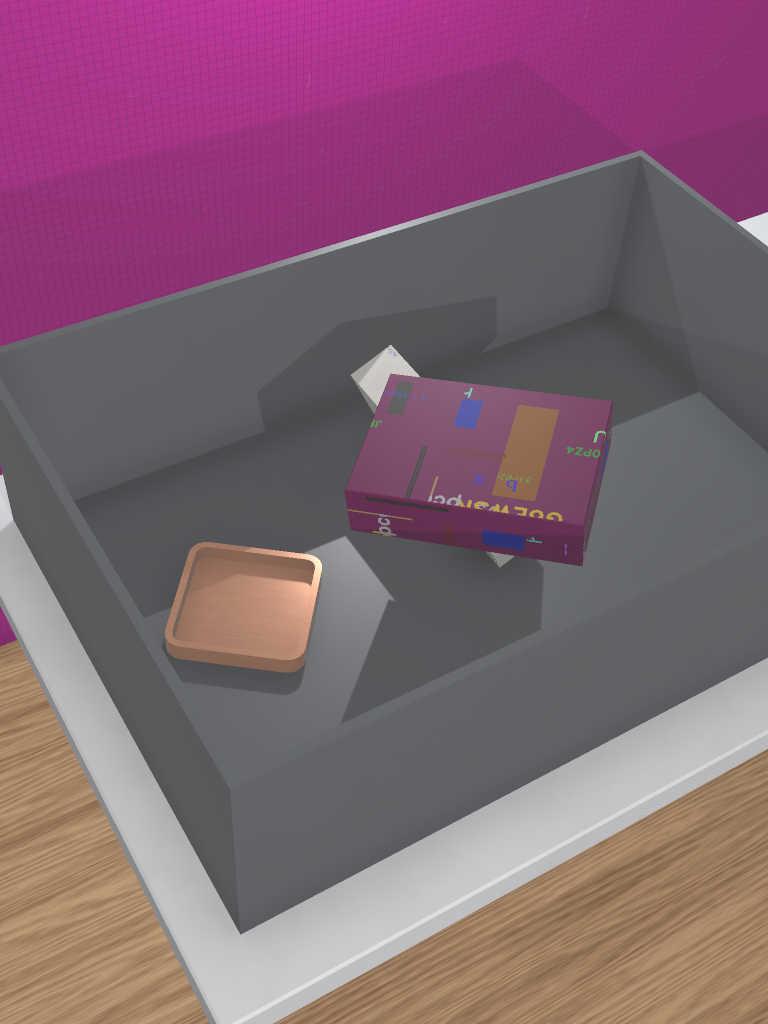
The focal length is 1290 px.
Is the distance from the camera to the box at (482,468) greater than the distance to point (730,280)? Answer: No
Is the distance from the camera to point (314,840) greater than the distance to the tray at (244,607)? Answer: No
Is the distance from the camera to point (538,305) greater than the distance to point (691,60)? Answer: No
Is the distance from the camera to point (512,531) greater than the distance to point (746,280)? Answer: No
Say the depth of point (263,244). In m, please. Answer: 1.479 m
If you measured straight from the box at (482,468) to the tray at (244,607) with a ruler, what would you get in m? Answer: 0.217 m
